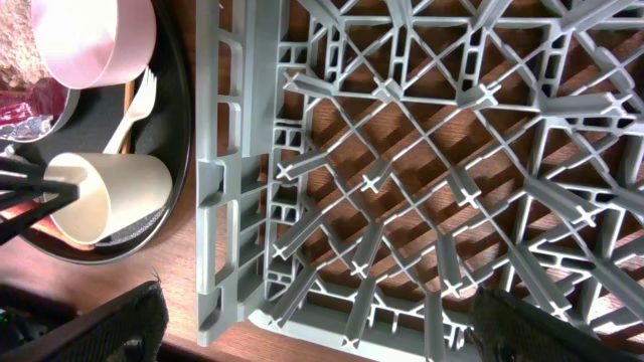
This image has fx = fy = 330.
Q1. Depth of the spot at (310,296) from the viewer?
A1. 31.4cm

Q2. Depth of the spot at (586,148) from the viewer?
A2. 21.4cm

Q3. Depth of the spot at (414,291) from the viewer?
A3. 28.7cm

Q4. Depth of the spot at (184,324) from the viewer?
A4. 38.2cm

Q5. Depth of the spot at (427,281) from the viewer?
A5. 28.4cm

